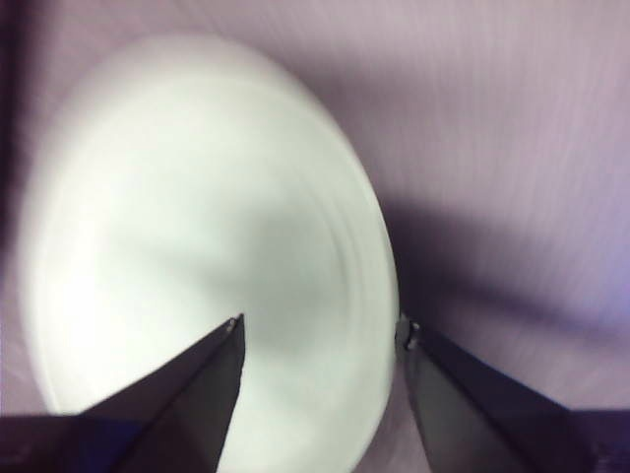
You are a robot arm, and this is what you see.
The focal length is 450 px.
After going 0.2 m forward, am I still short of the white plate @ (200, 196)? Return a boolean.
False

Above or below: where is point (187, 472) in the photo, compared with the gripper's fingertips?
Below.

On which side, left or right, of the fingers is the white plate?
Left.

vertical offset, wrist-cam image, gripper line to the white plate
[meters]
Up: 0.014 m.

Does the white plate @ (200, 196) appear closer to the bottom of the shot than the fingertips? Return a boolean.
False.

